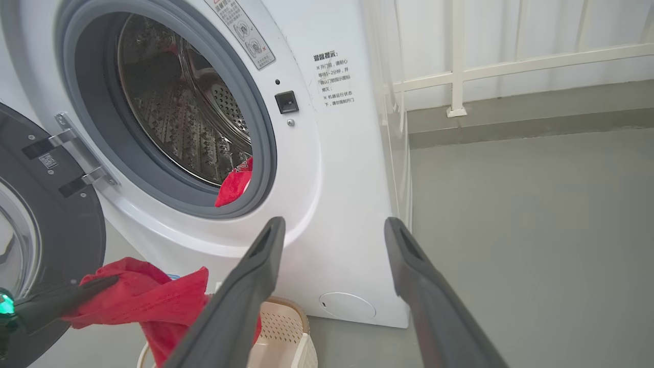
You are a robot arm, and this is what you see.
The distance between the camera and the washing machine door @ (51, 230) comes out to 35.5 centimeters.
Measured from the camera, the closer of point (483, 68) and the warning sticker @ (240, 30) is the warning sticker @ (240, 30).
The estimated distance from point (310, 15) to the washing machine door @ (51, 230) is 47.9 centimeters.
